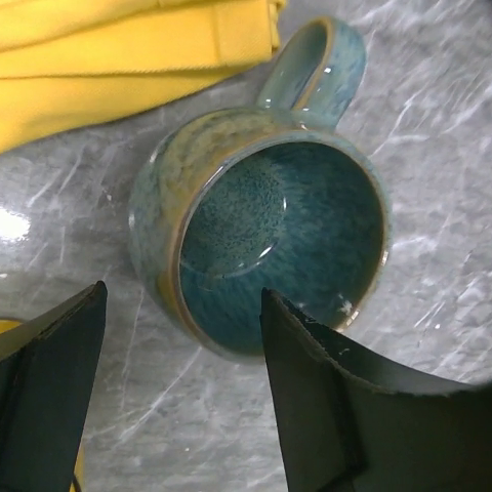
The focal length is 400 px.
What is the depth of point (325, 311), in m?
0.176
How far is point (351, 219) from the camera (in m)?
0.175
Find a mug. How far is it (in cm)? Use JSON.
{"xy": [253, 199], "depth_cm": 21.2}
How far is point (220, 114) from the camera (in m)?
0.156
